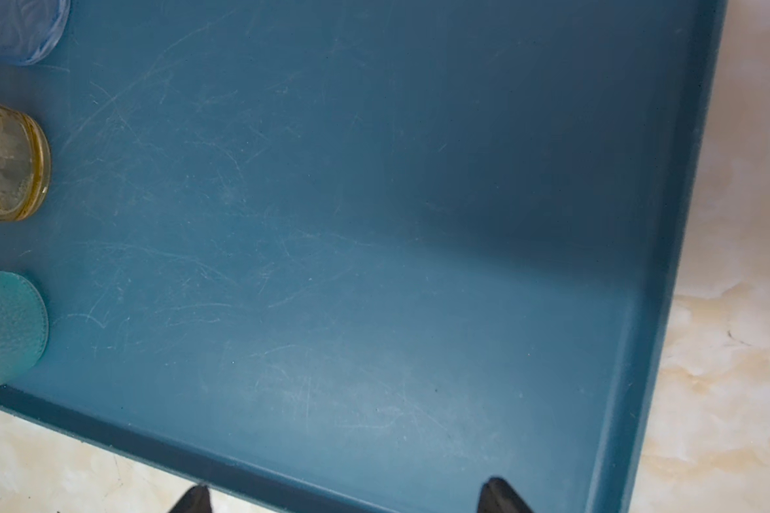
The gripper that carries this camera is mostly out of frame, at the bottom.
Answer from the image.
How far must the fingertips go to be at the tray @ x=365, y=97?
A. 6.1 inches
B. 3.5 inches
A

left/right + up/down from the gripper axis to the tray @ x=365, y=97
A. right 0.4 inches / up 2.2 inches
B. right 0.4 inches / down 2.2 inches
A

